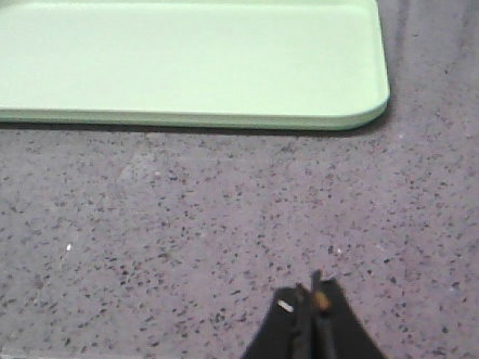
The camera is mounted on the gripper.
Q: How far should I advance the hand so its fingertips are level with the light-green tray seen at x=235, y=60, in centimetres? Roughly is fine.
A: About 31 centimetres along the axis.
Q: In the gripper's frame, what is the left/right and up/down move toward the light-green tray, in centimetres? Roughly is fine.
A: Move 5 centimetres to the left and 1 centimetre up.
